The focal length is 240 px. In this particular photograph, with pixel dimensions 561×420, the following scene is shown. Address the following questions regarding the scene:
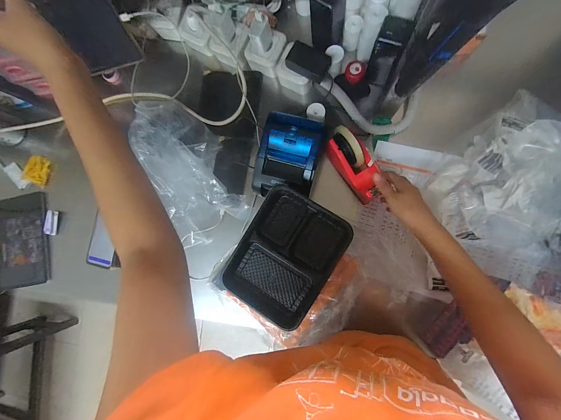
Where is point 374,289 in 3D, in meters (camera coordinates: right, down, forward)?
(0.210, 0.177, 0.548)

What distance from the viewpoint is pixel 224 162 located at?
1.980 feet

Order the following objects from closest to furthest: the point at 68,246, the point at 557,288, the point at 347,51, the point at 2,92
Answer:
the point at 557,288 < the point at 347,51 < the point at 2,92 < the point at 68,246

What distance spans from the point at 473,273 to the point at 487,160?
0.24 metres

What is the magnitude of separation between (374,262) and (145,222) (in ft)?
1.51

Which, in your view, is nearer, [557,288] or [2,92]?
[557,288]

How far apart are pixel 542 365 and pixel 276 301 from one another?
13.95 inches

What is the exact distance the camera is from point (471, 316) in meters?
0.32

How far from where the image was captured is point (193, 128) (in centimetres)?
56.8

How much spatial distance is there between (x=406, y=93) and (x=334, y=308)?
39.1 centimetres

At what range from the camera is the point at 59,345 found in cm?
137.1

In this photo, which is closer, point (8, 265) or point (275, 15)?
point (275, 15)

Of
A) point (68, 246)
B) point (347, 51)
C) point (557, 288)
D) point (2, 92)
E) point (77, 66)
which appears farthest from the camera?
point (68, 246)

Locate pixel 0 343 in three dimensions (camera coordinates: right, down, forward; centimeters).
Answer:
(-145.4, 69.4, 126.9)

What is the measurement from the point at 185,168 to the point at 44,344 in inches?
60.29

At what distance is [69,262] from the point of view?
1571 millimetres

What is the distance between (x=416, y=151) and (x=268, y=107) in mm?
365

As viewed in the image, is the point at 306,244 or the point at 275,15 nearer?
the point at 306,244

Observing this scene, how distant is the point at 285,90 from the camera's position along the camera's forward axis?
0.60 metres

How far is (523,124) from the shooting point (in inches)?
16.29

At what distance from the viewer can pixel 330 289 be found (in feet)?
1.52

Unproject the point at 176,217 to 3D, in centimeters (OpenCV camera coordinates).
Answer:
(-25.1, 1.8, 58.8)

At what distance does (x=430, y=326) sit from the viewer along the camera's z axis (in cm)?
48.7
